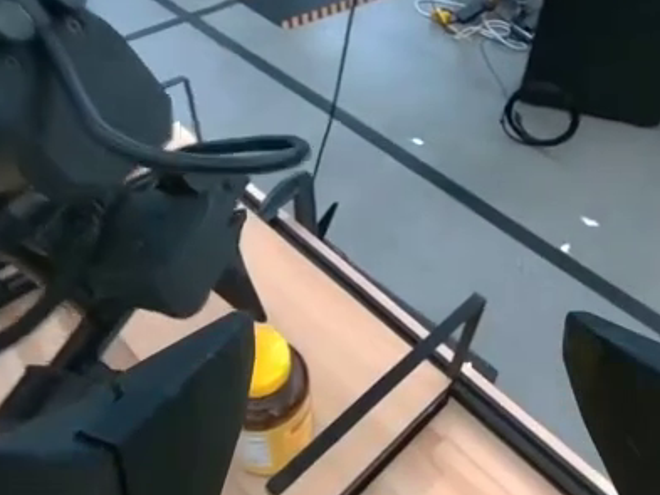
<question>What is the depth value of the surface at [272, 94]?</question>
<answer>2.420 meters</answer>
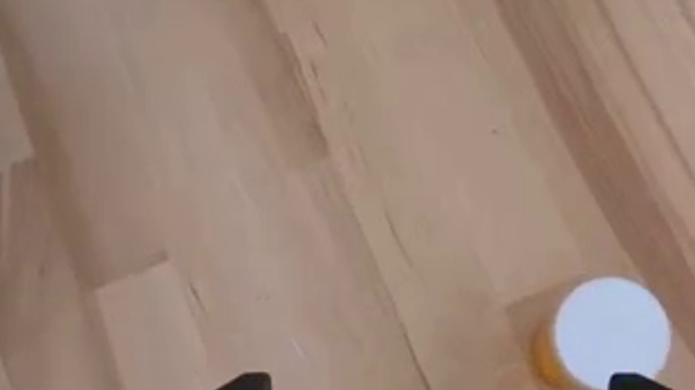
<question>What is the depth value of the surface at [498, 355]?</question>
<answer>0.339 meters</answer>
